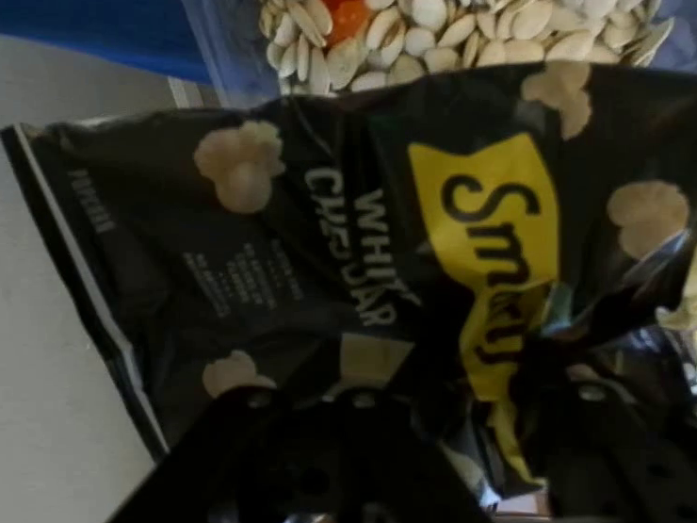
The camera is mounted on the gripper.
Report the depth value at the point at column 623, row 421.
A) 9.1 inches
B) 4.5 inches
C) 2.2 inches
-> B
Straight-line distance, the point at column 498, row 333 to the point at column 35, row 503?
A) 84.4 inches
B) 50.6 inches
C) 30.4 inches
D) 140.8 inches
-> C
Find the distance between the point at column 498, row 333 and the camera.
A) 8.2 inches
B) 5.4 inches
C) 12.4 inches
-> B
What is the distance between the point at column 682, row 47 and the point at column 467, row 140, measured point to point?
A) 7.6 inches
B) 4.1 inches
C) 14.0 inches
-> A
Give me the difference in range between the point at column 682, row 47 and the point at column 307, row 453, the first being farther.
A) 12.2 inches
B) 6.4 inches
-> B
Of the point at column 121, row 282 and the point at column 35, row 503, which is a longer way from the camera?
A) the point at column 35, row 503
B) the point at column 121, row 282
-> A
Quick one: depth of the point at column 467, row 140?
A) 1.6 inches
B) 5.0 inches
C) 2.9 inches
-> B
